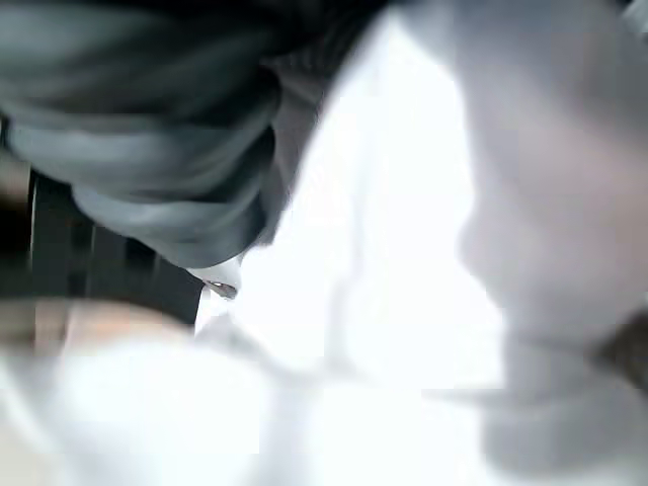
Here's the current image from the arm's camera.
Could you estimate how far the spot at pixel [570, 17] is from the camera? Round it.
3 in.
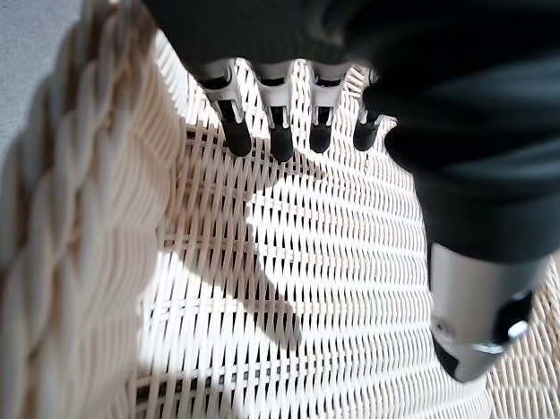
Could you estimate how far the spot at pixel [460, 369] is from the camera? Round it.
3 in.
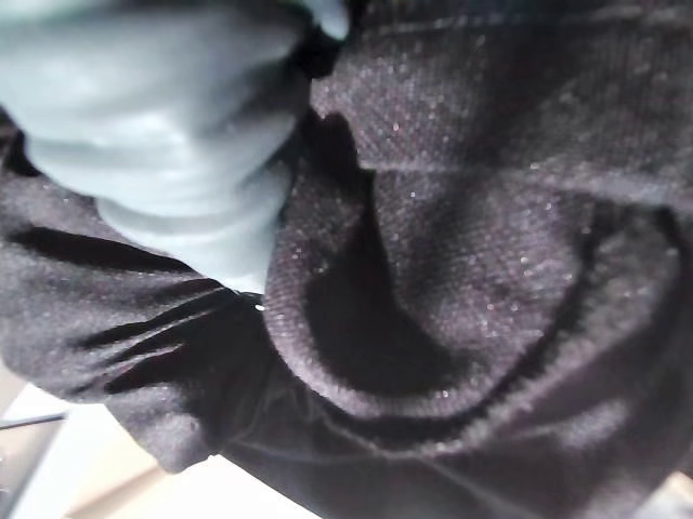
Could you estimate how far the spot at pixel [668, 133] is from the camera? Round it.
2 in.
